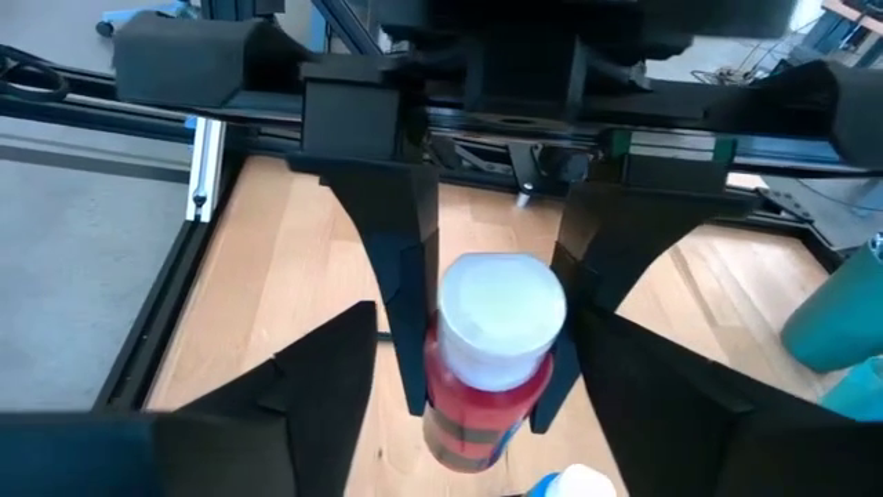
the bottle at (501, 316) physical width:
0.029 meters
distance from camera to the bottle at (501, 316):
0.087 meters
